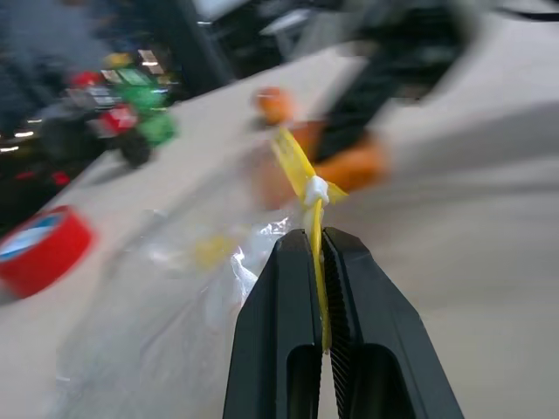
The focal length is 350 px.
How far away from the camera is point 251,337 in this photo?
6.3 cm

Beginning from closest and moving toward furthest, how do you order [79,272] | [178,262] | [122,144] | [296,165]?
1. [296,165]
2. [178,262]
3. [79,272]
4. [122,144]

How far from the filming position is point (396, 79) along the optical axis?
16.3 centimetres

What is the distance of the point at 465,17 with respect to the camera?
0.15 metres

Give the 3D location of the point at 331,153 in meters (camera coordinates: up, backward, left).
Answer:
(0.029, -0.164, -0.024)

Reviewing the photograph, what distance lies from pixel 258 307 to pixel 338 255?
22 millimetres

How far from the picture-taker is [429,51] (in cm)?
15.9

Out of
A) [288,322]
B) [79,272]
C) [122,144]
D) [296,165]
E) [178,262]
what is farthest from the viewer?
[122,144]

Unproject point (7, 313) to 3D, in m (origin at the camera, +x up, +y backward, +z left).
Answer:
(-0.105, -0.358, 0.288)

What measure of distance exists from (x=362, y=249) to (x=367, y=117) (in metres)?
0.10

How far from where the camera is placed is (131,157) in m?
0.54

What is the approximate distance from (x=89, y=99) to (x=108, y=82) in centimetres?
4.7

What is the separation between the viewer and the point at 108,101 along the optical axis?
19.48 inches

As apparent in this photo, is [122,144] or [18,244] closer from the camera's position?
[18,244]

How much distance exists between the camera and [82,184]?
0.61 m

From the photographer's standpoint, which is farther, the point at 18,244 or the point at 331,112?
the point at 18,244

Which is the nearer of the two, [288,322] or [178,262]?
[288,322]

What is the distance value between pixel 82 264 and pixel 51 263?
0.03 meters

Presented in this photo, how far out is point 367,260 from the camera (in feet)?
0.25

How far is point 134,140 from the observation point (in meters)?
0.53

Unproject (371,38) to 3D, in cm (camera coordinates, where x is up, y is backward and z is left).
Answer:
(8.5, -16.5, -4.4)

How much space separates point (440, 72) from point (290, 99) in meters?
0.34
